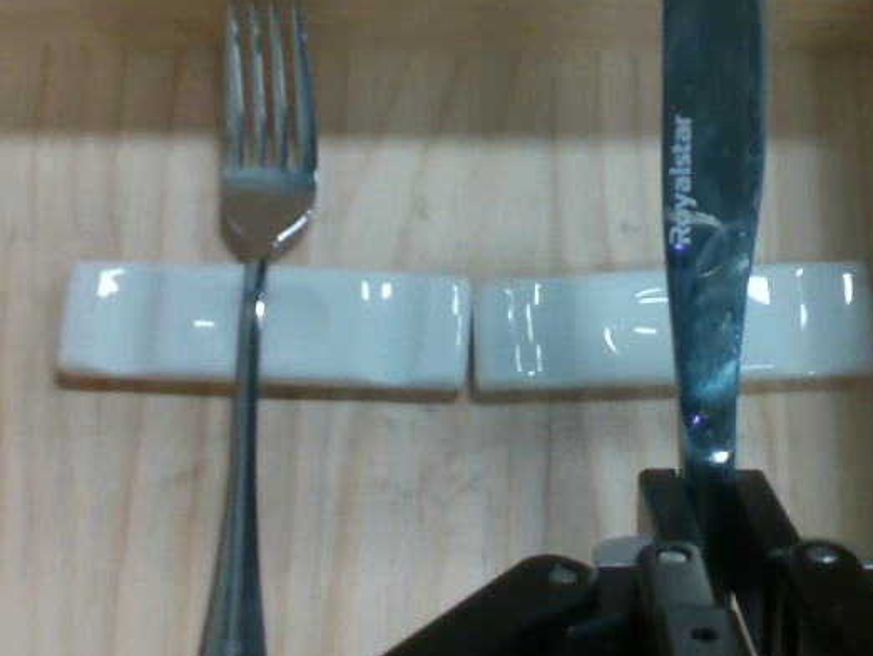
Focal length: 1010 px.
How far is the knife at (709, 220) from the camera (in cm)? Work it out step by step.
True size ≈ 1.6 cm
Endpoints: (664, 220), (756, 220)
Size in the image = 756 - 664 = 92 px
Distance from the camera = focal length × true size / size in the image = 1010 × 1.6 / 92 = 17.6 cm
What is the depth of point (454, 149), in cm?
31.1
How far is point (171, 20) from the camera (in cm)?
30.7
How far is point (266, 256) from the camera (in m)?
0.29
